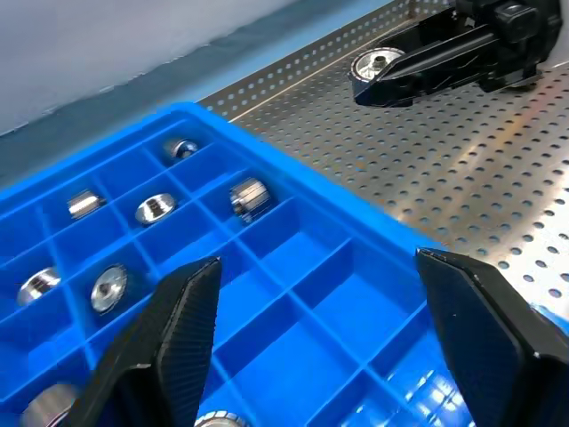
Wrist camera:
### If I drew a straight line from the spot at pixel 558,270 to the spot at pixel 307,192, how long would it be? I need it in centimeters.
Close to 17.5 centimeters.

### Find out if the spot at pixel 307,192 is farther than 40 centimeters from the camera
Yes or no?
no

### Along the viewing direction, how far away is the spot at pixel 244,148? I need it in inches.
I'd say 10.5 inches.

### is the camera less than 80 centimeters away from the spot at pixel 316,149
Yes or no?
yes

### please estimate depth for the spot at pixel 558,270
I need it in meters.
The spot at pixel 558,270 sits about 0.229 meters away.

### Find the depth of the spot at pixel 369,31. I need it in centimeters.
58.9 centimeters.

